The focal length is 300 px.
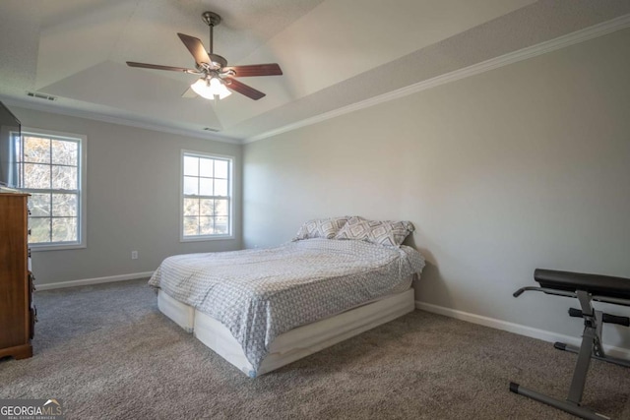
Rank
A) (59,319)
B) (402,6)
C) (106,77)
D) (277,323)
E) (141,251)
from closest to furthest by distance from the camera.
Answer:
(277,323)
(402,6)
(59,319)
(106,77)
(141,251)

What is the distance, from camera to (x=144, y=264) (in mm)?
4809

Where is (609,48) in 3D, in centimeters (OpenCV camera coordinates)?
(222, -122, 228)

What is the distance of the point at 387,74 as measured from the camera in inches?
120

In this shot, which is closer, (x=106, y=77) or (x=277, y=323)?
(x=277, y=323)

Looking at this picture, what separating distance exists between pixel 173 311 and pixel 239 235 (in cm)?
309

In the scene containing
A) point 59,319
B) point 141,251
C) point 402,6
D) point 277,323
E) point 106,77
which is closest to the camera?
point 277,323

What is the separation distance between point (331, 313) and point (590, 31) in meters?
2.94

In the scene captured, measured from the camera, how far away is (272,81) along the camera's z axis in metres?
3.63

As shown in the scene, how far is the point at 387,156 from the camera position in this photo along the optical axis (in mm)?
3650

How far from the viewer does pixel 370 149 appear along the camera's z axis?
3820 mm

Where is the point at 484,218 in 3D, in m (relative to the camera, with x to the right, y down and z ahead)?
(1.63, 0.08, 2.89)

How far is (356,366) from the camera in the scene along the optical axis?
212 centimetres

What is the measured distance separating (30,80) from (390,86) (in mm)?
3860

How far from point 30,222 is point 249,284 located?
12.3ft

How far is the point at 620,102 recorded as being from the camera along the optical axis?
2240 millimetres

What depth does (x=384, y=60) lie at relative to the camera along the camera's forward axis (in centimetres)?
278

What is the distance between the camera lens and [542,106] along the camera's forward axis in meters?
2.57

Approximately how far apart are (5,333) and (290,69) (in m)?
3.31

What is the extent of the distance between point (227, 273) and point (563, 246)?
274 cm

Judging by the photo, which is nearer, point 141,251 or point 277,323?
point 277,323

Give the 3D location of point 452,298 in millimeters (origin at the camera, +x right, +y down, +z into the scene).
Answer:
(1425, 920, 3139)

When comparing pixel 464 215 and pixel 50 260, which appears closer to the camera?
pixel 464 215
